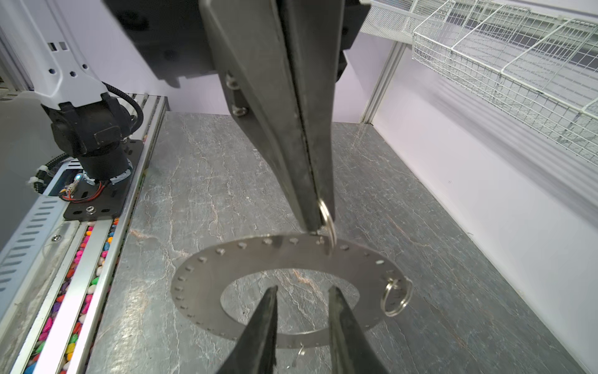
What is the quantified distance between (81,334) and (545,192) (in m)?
0.778

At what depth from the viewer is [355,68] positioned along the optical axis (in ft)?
2.410

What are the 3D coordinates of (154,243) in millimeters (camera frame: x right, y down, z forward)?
(-237, 92, 338)

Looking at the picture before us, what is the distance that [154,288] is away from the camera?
11.63 inches

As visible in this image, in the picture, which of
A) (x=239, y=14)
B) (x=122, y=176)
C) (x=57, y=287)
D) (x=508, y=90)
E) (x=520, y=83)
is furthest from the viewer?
(x=122, y=176)

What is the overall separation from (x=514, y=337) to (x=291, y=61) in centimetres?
55.5

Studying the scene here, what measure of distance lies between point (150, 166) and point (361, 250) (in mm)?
499

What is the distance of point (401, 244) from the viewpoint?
44.7 cm

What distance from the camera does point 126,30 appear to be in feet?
0.194

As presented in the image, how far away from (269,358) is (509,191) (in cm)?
61.0

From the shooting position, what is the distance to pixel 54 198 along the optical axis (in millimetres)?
350

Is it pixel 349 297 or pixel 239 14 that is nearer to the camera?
pixel 239 14

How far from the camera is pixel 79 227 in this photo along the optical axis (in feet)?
1.080

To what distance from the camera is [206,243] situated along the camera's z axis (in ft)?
1.172

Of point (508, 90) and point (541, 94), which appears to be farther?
point (508, 90)

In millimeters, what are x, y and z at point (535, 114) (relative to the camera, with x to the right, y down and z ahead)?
(358, -96, 318)

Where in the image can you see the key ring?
(386, 299)

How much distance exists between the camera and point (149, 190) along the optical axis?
15.93 inches
